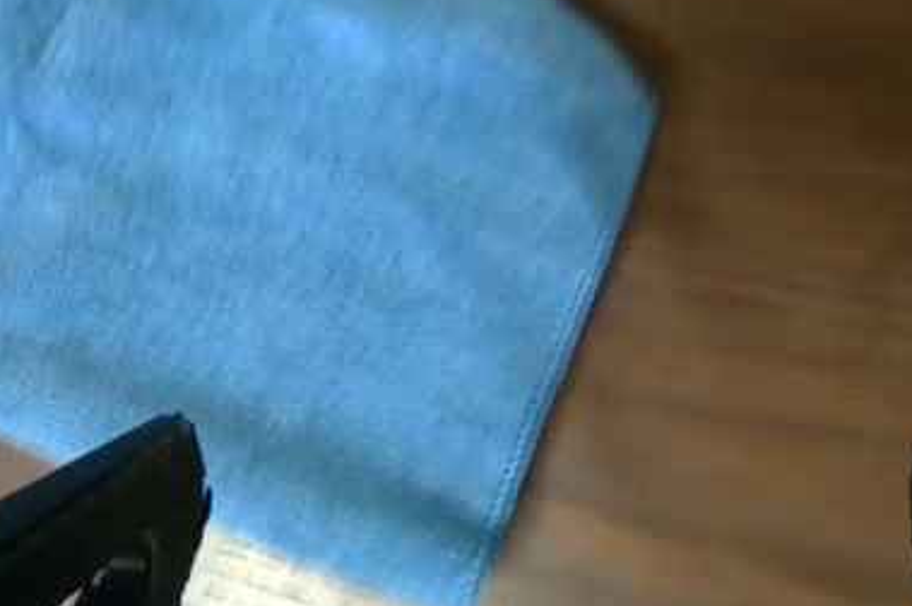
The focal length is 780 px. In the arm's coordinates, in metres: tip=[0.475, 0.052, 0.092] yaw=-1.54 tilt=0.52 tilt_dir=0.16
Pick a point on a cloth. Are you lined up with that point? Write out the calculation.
Cloth: at (215, 140)
Spot straight below the gripper: (580, 375)
Error right in the image ≈ -0.096 m
Error up in the image ≈ 0.060 m
Image right, in the arm's axes = (cos(yaw), sin(yaw)) = (cos(-1.54), sin(-1.54)) = (0.031, -1.000)
Image up, in the arm's axes = (-sin(yaw), cos(yaw)) = (1.000, 0.031)
Move = error right · image right + error up · image up = -0.096 · (0.031, -1.000) + 0.060 · (1.000, 0.031) = (0.057, 0.098) m
Target = tip + move = (0.475, 0.052) + (0.057, 0.098) = (0.532, 0.150) m
Distance to move = √(0.057² + 0.098²) = 0.113 m
Lined up (within 0.02 m)? 0.113 ≥ 0.02, so no
